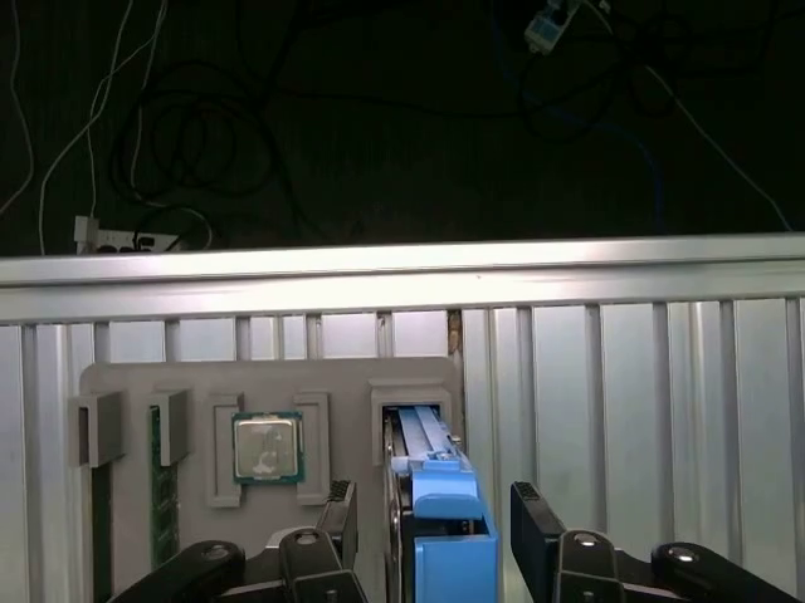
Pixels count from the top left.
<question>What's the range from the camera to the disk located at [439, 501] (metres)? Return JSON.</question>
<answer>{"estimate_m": 0.123}</answer>
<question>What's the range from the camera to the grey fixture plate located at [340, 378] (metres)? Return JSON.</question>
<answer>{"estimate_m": 0.273}</answer>
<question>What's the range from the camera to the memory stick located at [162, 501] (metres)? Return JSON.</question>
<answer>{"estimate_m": 0.252}</answer>
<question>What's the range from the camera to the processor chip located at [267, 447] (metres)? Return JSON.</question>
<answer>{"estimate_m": 0.259}</answer>
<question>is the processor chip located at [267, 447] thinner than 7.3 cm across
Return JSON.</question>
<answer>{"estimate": true}</answer>
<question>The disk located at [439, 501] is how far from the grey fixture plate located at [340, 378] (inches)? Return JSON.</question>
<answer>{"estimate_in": 6.2}</answer>
